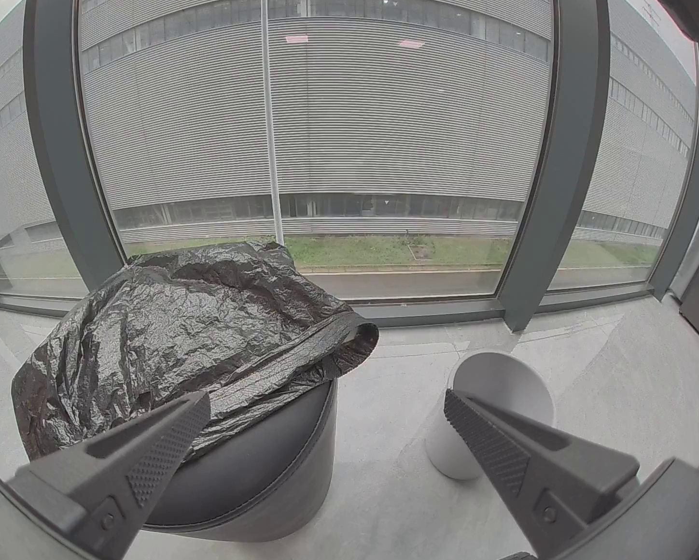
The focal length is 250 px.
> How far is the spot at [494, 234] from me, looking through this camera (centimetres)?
80.9 centimetres
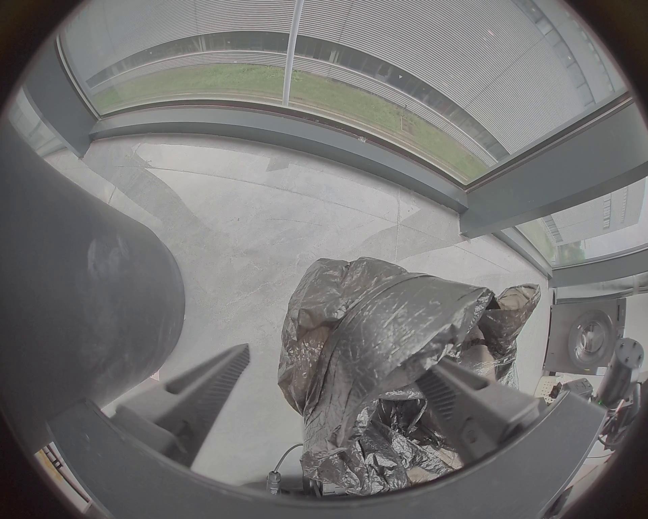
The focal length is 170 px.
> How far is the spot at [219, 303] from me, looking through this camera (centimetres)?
31.2 centimetres
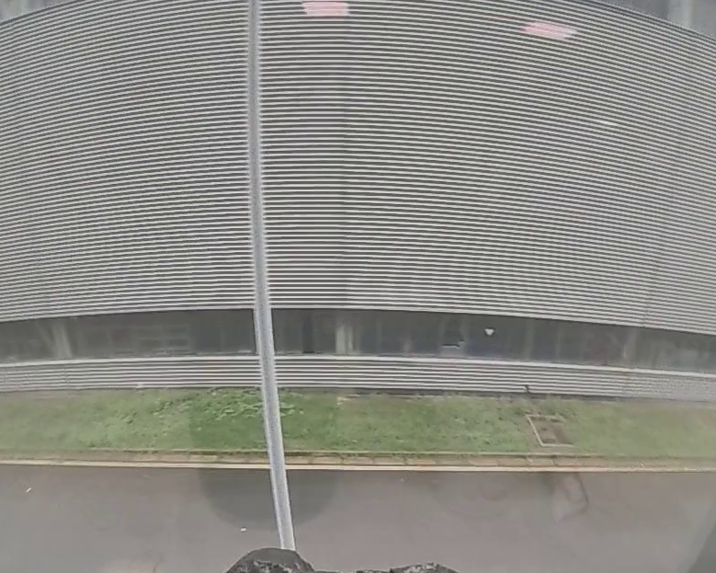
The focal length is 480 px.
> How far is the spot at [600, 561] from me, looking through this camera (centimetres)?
50.5 centimetres
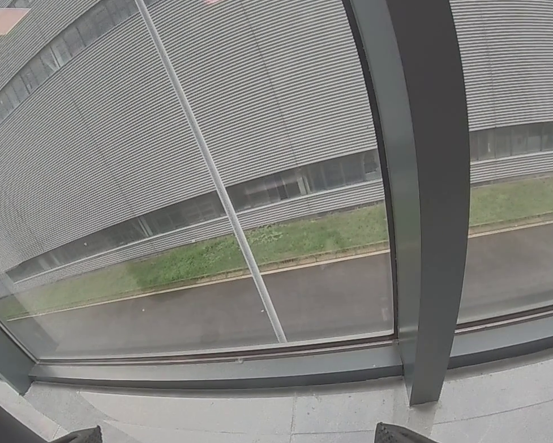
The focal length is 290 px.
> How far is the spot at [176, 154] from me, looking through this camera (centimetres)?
52.6 centimetres
